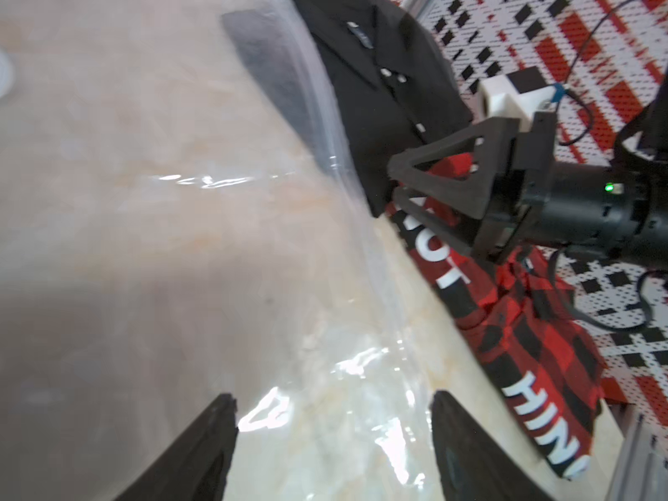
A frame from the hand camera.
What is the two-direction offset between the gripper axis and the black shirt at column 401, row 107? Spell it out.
Right by three inches, up by three inches.
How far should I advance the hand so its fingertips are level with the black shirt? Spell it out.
Twelve inches.
